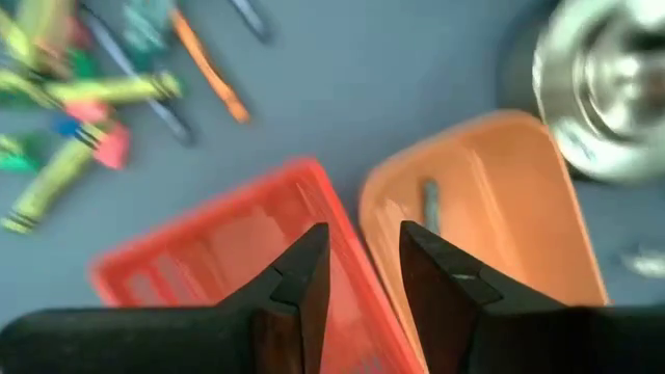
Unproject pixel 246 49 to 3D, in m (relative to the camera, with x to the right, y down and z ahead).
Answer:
(-0.049, -0.080, 0.196)

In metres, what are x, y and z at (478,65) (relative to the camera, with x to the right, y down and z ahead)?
(0.093, -0.077, 0.214)

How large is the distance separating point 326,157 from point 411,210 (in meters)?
0.064

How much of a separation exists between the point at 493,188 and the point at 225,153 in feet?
0.556

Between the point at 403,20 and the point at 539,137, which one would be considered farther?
the point at 403,20

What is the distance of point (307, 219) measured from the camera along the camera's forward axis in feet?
0.694

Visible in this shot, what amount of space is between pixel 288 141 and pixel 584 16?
0.176 metres

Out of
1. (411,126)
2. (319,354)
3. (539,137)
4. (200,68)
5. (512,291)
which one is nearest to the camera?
(512,291)

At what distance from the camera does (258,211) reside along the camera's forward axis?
0.207 meters

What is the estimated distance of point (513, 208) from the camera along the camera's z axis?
21.0 centimetres

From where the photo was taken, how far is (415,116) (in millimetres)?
213

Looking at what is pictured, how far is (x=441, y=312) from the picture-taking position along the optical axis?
75 millimetres

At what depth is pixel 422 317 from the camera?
87 mm

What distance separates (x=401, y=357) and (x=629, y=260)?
0.185m

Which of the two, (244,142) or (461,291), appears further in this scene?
(244,142)

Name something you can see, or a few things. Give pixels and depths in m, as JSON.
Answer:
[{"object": "orange tray", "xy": [499, 208], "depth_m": 0.222}, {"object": "red tray", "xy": [209, 255], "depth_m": 0.207}]

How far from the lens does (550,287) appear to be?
210mm

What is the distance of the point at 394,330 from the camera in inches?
6.59
